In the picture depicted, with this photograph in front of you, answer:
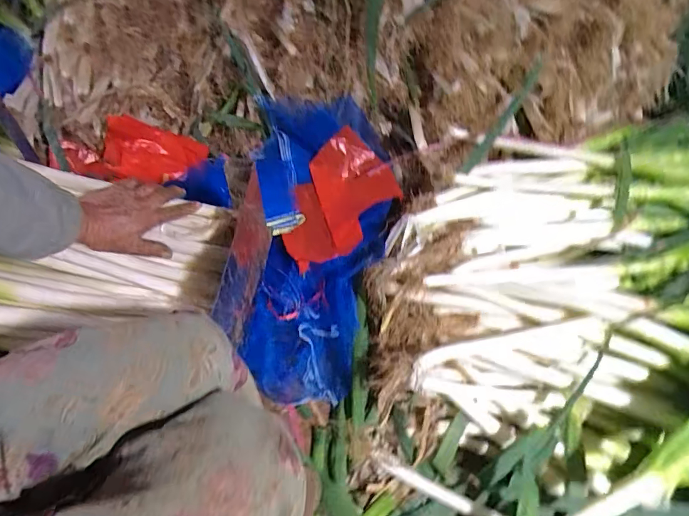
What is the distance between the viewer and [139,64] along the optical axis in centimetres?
93.1

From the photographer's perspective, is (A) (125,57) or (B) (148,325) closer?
(B) (148,325)

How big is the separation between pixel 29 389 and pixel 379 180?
66.7cm

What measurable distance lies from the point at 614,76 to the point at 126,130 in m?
0.988

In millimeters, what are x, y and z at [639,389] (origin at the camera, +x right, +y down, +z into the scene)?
(450, 200, 680)

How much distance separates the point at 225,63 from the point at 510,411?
0.840m

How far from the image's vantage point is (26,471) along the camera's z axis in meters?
0.337

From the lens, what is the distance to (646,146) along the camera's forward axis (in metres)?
0.854

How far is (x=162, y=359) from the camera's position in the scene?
0.332 m

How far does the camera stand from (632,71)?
85.3 centimetres

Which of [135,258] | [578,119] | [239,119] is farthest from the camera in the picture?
[239,119]

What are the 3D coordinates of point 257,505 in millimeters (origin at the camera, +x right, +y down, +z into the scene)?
(-54, 153, 277)

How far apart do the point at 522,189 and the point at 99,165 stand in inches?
35.96

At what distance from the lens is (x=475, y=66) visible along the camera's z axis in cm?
85.9

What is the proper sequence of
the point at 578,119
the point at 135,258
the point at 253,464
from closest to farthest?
the point at 253,464 < the point at 135,258 < the point at 578,119

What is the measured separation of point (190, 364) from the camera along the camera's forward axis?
1.093 feet

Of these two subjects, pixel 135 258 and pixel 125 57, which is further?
pixel 125 57

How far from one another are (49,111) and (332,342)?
82.7 centimetres

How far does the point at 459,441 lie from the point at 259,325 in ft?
1.199

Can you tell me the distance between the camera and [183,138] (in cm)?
96.7

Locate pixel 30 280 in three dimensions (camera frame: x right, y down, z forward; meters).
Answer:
(-0.384, 0.027, 0.546)

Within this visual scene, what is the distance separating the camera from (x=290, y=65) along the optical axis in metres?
0.871

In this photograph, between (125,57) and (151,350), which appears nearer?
(151,350)
